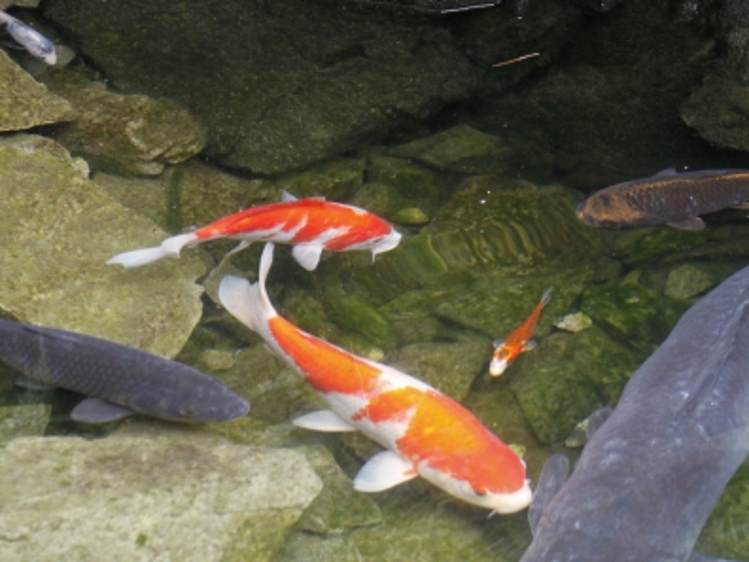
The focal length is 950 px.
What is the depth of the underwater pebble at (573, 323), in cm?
510.5
